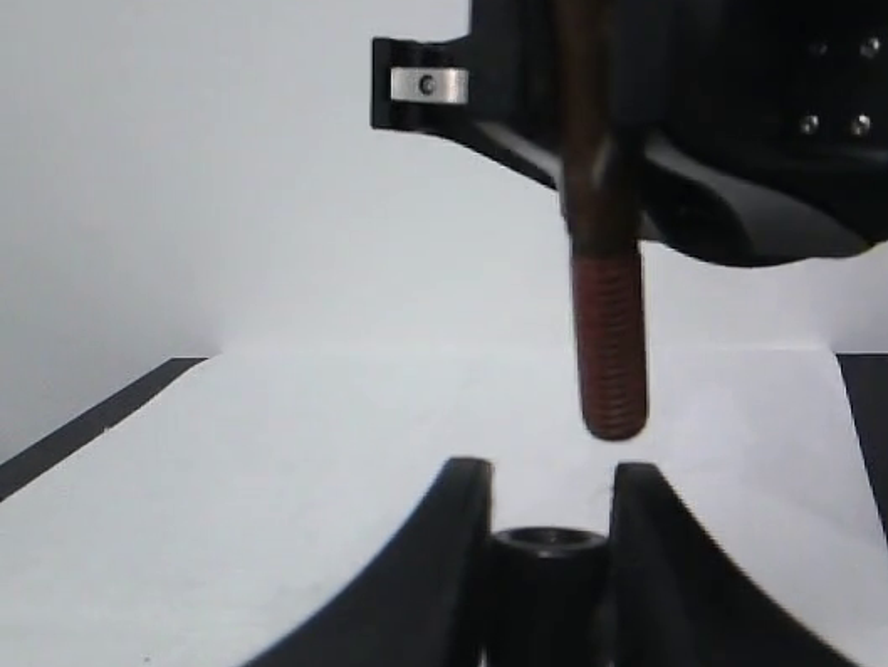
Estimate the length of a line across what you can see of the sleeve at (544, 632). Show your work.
Real size: about 1.6 cm
Edges: (485, 632), (609, 634)
Apparent size = sqrt((609 - 485)^2 + (634 - 632)^2) = 124 px
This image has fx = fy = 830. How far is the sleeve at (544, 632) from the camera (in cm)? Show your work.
Depth = focal length * real size / apparent size = 830 * 1.6 / 124 = 10.7 cm
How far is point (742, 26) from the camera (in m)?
0.105
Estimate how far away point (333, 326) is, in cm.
81.2
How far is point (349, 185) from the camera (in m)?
0.749
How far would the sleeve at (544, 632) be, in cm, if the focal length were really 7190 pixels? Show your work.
Depth = focal length * real size / apparent size = 7190 * 1.6 / 124 = 92.8 cm
